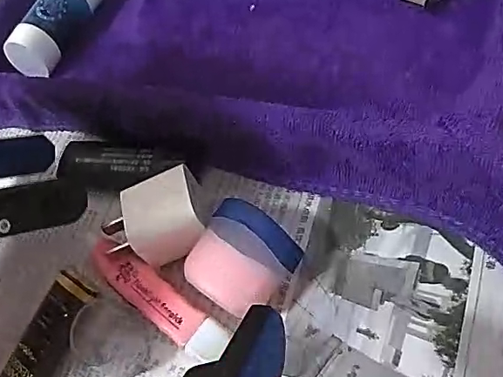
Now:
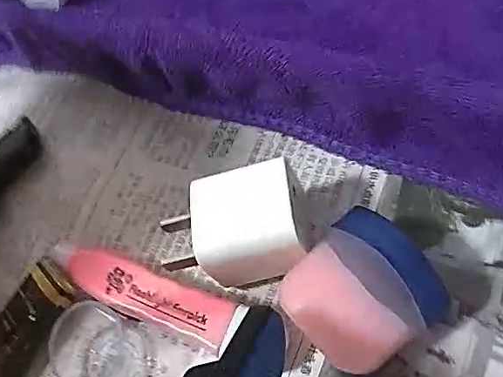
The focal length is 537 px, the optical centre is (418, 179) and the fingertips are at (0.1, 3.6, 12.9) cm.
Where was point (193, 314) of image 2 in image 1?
[173, 314]
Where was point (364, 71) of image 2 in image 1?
[290, 118]
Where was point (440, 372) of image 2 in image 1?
[367, 346]
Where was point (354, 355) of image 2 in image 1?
[296, 335]
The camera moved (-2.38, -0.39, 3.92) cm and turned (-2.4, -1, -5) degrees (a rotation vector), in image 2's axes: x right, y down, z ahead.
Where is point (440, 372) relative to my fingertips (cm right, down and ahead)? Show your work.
In image 1: (367, 346)
Lens distortion: small
Corrected for the turn = (367, 346) rotated by (2.4, 1, 5) degrees = (364, 317)
Parallax in x = 364 - 440 = -76 px
Pixels from centre = 364 - 418 = -54 px
Depth = (focal length * move right - pixels from centre * move ahead) / parallax = (537 * (-2.38) - (-54) * 3.92) / (-76) = (-1278.06 - (-211.68)) / (-76) = -1066.38 / (-76) = 14.0 cm
Right of the camera: about 0.6 cm
Down from the camera: about 5.3 cm
Offset = (right, down, depth) - fingertips = (0.6, 5.3, 14.0) - (0.1, 3.6, 12.9) = (0.5, 1.7, 1.1) cm
Between the fingers? no
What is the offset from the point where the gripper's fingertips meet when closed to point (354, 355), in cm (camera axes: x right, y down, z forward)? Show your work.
In image 1: (296, 335)
Lens distortion: too large to triangulate
Depth by eye: about 12.5 cm
Right of the camera: about -1.6 cm
Down from the camera: about 4.3 cm
Offset = (right, down, depth) - fingertips = (-1.6, 4.3, 12.5) - (0.1, 3.6, 12.9) = (-1.7, 0.7, -0.4) cm
Between the fingers? yes
